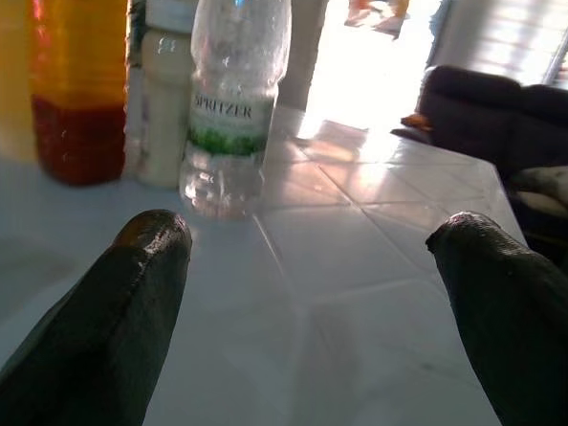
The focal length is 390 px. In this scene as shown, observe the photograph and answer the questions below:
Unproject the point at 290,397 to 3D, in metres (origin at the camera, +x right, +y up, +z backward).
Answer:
(0.003, -0.076, -0.161)

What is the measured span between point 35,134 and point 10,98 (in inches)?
1.33

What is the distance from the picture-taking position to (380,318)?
21.9 centimetres

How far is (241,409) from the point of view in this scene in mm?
151

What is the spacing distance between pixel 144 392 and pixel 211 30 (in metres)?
0.241

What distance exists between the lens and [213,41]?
0.256m

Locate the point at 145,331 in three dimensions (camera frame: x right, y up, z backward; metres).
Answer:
(-0.025, -0.021, -0.069)

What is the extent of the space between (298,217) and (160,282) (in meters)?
0.245

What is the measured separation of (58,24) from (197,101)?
0.100m

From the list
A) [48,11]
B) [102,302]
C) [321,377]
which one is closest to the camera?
[102,302]

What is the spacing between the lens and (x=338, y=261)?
0.269 metres

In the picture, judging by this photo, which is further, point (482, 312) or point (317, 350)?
point (317, 350)

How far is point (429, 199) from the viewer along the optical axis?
1.422 feet

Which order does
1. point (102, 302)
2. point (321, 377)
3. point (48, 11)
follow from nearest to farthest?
point (102, 302)
point (321, 377)
point (48, 11)

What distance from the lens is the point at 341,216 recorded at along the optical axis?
34.0 centimetres

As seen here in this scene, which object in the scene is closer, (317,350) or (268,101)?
(317,350)

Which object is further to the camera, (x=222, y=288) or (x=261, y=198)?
(x=261, y=198)

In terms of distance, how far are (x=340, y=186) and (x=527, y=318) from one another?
1.153ft

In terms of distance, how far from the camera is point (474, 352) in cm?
8.2

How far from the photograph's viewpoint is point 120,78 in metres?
0.293

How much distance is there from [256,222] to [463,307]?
0.216 metres

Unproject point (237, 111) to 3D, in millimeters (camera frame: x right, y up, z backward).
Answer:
(-32, 70, -267)

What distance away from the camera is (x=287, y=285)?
23.0 cm
